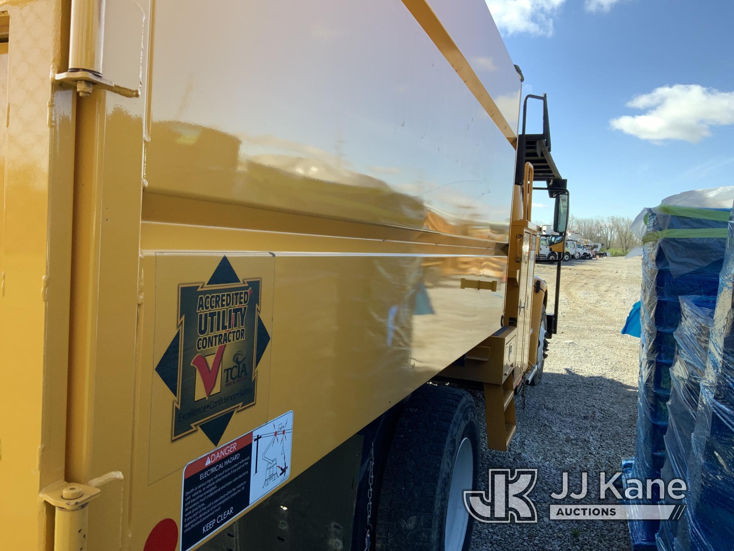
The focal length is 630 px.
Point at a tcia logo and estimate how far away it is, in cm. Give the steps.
Location: (214, 352)
Endpoints: (198, 428), (230, 263)
Size in the image = √((230 - 198)² + (428 - 263)²) = 168 px
Physical size ≈ 35.2 cm
Distance = focal length · physical size / size in the image = 630 · 35.2 / 168 = 132.0 cm
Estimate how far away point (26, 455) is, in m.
1.177
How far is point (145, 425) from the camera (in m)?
1.247
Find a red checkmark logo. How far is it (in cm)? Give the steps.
Location: (207, 370)
Endpoints: (206, 396), (219, 344)
Size in the image = √((219 - 206)² + (396 - 344)²) = 54 px
Physical size ≈ 11.2 cm
Distance = focal length · physical size / size in the image = 630 · 11.2 / 54 = 130.7 cm
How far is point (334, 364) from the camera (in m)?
1.610
